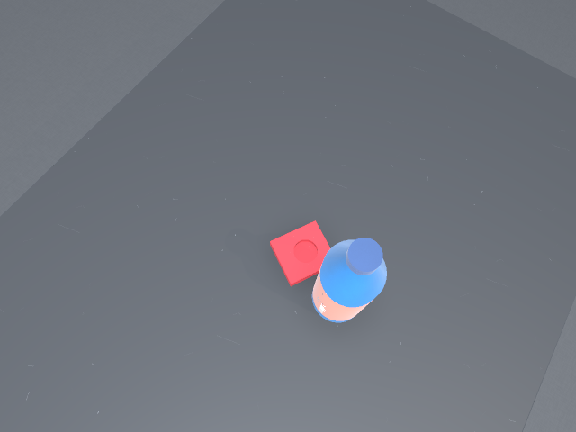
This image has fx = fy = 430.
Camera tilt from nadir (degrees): 22
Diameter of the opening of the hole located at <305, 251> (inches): 1.2
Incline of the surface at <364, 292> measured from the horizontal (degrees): 63
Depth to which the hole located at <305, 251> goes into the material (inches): 0.3
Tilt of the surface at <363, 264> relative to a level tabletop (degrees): 0
